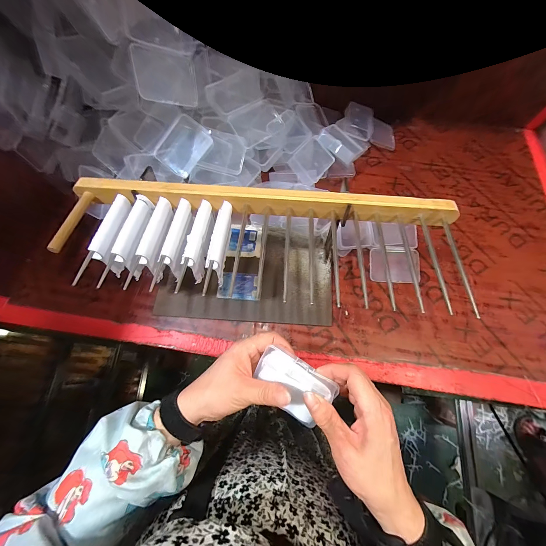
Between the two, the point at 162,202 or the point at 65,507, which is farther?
the point at 162,202

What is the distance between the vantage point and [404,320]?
1.350 feet

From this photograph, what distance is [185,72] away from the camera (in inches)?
14.12

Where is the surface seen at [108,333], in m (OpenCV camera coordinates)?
(-0.277, 0.103, 0.419)

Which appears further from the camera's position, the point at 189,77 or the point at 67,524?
the point at 189,77

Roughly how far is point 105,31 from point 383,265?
50.8 cm

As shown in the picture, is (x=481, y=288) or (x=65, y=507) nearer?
(x=65, y=507)

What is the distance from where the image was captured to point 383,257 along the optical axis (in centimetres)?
44.0

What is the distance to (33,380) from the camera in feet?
1.844

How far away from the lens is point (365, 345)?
0.399 metres

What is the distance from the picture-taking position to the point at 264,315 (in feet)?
1.351

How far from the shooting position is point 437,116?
55.5 cm

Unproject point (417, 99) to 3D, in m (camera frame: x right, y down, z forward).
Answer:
(0.319, -0.382, 0.546)

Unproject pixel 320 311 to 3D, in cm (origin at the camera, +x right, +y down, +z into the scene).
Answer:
(8.0, 6.3, 41.2)

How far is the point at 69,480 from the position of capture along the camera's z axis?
0.230 metres

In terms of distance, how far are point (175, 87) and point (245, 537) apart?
51.7 centimetres

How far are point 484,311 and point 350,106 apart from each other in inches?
18.40

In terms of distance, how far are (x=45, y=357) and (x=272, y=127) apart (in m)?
0.712

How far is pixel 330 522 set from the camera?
0.865 feet

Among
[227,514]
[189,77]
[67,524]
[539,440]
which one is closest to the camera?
[67,524]

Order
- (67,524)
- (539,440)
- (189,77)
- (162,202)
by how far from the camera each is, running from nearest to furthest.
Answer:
(67,524), (162,202), (189,77), (539,440)

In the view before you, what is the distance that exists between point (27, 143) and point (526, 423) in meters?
1.861

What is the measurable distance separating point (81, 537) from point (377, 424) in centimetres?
27.0
